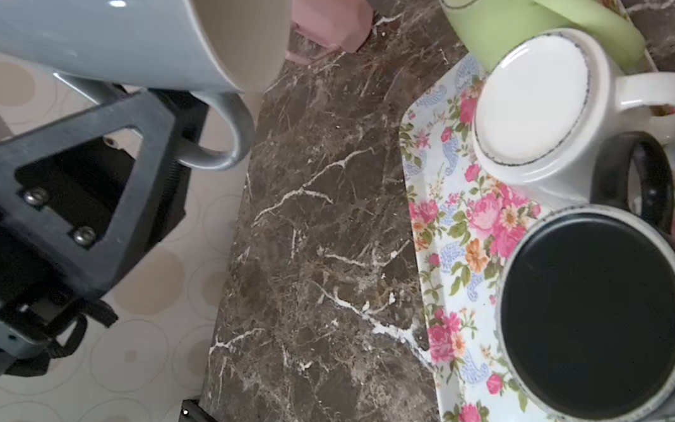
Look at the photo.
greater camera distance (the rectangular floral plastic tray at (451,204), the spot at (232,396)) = spot at (232,396)
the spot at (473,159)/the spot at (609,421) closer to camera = spot at (609,421)
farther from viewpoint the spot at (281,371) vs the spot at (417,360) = spot at (281,371)
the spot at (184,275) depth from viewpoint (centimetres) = 79
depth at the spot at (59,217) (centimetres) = 20
